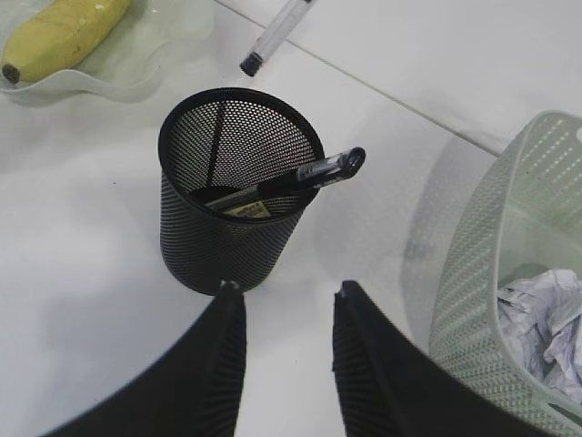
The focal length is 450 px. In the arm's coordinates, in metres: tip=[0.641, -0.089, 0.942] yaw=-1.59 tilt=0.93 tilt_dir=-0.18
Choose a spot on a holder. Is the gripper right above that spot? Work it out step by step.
Holder: at (232, 196)
Spot straight below the gripper: (226, 374)
Error right in the image ≈ -0.007 m
Error up in the image ≈ 0.092 m
Image right, in the arm's axes = (cos(yaw), sin(yaw)) = (cos(-1.59), sin(-1.59)) = (-0.019, -1.000)
Image up, in the arm's axes = (-sin(yaw), cos(yaw)) = (1.000, -0.019)
Move = error right * image right + error up * image up = -0.007 * (-0.019, -1.000) + 0.092 * (1.000, -0.019) = (0.092, 0.005) m
Goal = tip + move = (0.641, -0.089) + (0.092, 0.005) = (0.733, -0.084) m
Length of the move = sqrt(0.092^2 + 0.005^2) = 0.092 m
Lined up (within 0.02 m)? 0.092 >= 0.02, so no
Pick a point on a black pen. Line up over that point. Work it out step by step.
Black pen: at (292, 181)
Spot straight below the gripper: (226, 374)
Error right in the image ≈ 0.018 m
Error up in the image ≈ 0.077 m
Image right, in the arm's axes = (cos(yaw), sin(yaw)) = (cos(-1.59), sin(-1.59)) = (-0.019, -1.000)
Image up, in the arm's axes = (-sin(yaw), cos(yaw)) = (1.000, -0.019)
Move = error right * image right + error up * image up = 0.018 * (-0.019, -1.000) + 0.077 * (1.000, -0.019) = (0.077, -0.019) m
Goal = tip + move = (0.641, -0.089) + (0.077, -0.019) = (0.718, -0.108) m
Length of the move = sqrt(0.077^2 + (-0.019)^2) = 0.079 m
Already lined up (within 0.02 m)? 0.079 >= 0.02, so no
